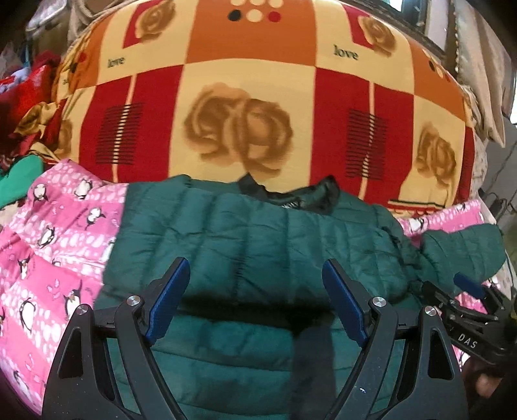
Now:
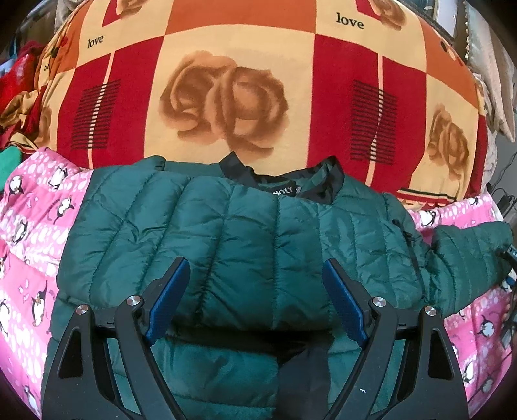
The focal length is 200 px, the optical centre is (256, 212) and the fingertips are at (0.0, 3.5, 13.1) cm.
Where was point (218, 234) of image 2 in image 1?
[245, 237]
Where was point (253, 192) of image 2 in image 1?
[268, 206]
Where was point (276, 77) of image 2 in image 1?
[283, 109]
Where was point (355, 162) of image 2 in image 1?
[350, 179]
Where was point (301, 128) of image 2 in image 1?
[304, 152]
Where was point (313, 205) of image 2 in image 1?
[315, 216]
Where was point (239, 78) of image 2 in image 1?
[253, 109]
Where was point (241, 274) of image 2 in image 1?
[265, 264]
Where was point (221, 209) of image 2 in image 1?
[245, 219]
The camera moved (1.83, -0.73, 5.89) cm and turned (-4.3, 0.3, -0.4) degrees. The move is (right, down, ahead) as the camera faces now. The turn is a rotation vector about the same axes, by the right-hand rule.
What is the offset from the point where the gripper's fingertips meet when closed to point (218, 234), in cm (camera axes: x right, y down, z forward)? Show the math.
In image 1: (245, 237)
Lens distortion: small
Corrected for the turn = (245, 237) rotated by (4.3, -0.3, 0.4) degrees = (244, 222)
Disparity in x = 244 - 218 = 26 px
Pixels from centre = 244 - 256 = -12 px
Depth = (focal length * move right - pixels from centre * move ahead) / disparity = (200 * 1.83 - (-12) * 5.89) / 26 = (366 - (-70.68)) / 26 = 436.68 / 26 = 16.8 cm
Right of the camera = (x - centre x) * depth / focal length = (218 - 256) * 16.8 / 200 = -3.2 cm
Down from the camera = (y - centre y) * depth / focal length = (234 - 212) * 16.8 / 200 = 1.8 cm
Offset = (right, down, depth) - fingertips = (-3.2, 1.8, 16.8) - (0.0, 3.5, 13.1) = (-3.2, -1.7, 3.7) cm
Between the fingers? no
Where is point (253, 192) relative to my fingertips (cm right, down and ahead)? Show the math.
In image 1: (268, 206)
Lens distortion: small
Corrected for the turn = (268, 206) rotated by (4.3, -0.3, 0.4) degrees = (267, 191)
Disparity in x = 267 - 253 = 14 px
Pixels from centre = 267 - 256 = 11 px
Depth = (focal length * move right - pixels from centre * move ahead) / disparity = (200 * 1.83 - 11 * 5.89) / 14 = (366 - 64.79) / 14 = 301.21 / 14 = 21.5 cm
Right of the camera = (x - centre x) * depth / focal length = (253 - 256) * 21.5 / 200 = -0.3 cm
Down from the camera = (y - centre y) * depth / focal length = (192 - 212) * 21.5 / 200 = -2.1 cm
Offset = (right, down, depth) - fingertips = (-0.3, -2.1, 21.5) - (0.0, 3.5, 13.1) = (-0.3, -5.6, 8.4) cm
Between the fingers? no
